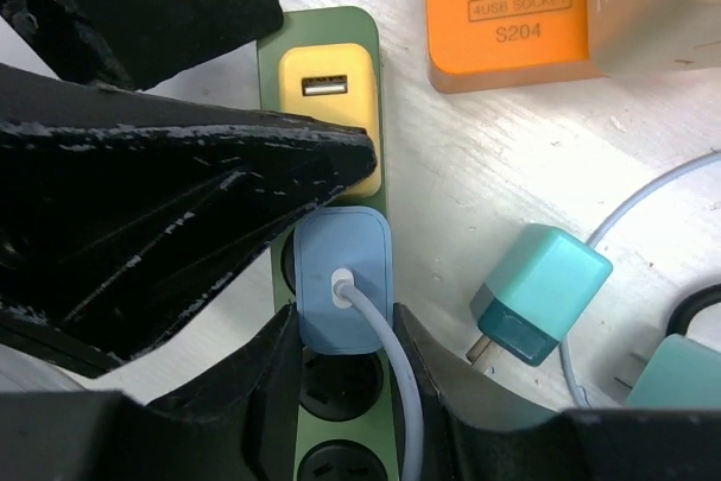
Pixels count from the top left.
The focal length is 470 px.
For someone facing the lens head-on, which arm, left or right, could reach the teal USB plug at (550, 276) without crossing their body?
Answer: left
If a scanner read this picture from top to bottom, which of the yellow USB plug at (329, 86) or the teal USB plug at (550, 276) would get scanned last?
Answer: the teal USB plug
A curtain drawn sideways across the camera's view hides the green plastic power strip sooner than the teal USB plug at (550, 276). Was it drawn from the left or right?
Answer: left
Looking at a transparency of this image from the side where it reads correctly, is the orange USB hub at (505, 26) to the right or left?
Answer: right
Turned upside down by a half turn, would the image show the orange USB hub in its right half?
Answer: no
